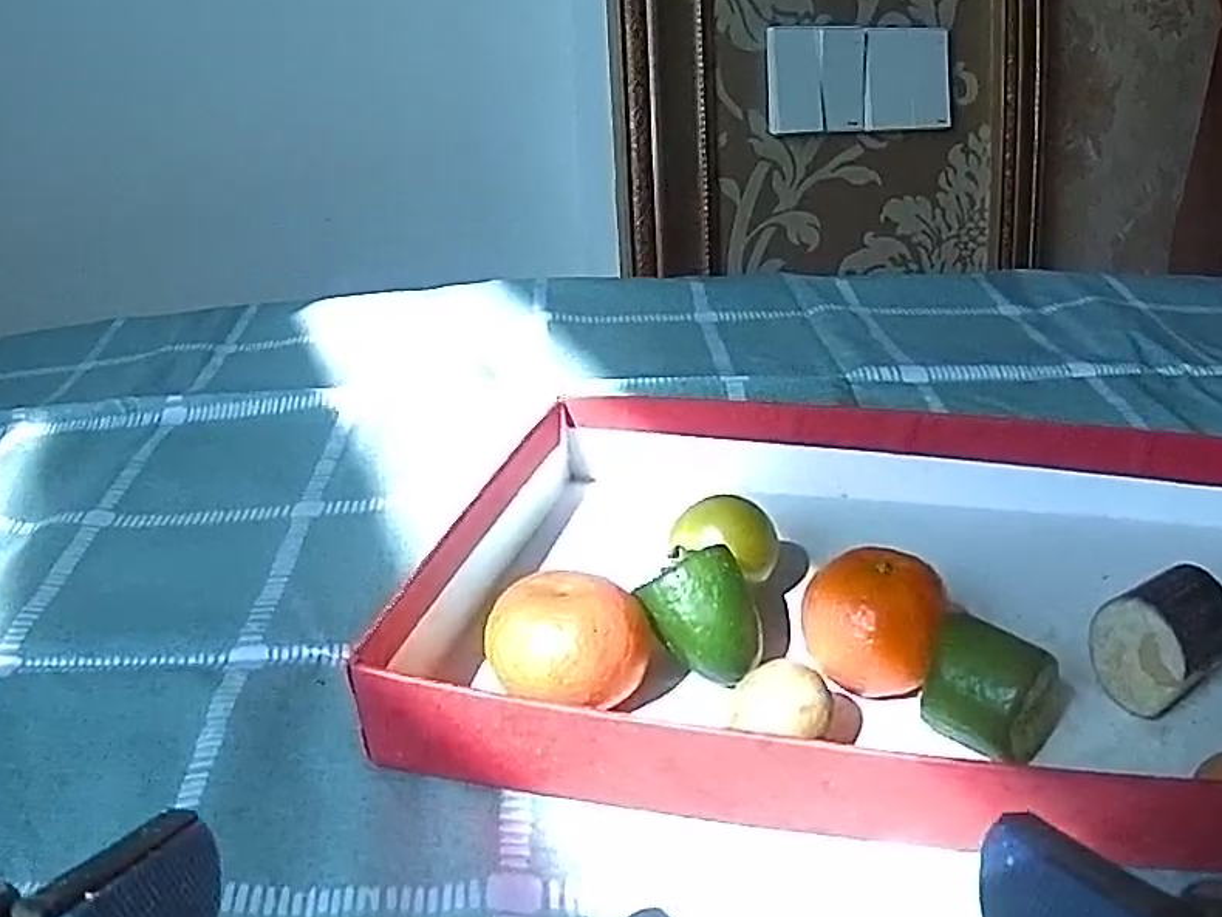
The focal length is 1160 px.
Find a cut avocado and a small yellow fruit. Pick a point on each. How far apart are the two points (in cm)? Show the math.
Cut avocado: pixel (703, 610), depth ≈ 32.0 cm
Small yellow fruit: pixel (783, 699), depth ≈ 29.3 cm
Offset across the image ≈ 2.9 cm
Depth offset = 32.0 - 29.3 = 2.7 cm
Distance = sqrt(offset across the image^2 + depth offset^2) = sqrt(2.9^2 + 2.7^2) = 4.0 cm
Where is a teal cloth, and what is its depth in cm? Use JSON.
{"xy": [14, 614], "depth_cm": 38.5}
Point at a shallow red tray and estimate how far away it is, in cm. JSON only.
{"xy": [880, 784], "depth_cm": 25.8}
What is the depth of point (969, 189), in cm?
97.2
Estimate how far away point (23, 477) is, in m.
0.49
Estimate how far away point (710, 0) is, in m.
0.83
